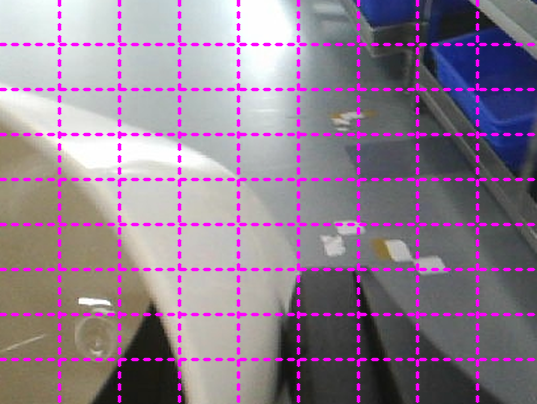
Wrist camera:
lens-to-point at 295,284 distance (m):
0.12
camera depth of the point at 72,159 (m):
0.08
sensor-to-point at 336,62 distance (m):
2.30
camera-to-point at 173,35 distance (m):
2.49
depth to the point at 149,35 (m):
2.50
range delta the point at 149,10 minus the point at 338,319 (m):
2.58
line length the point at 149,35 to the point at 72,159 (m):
2.54
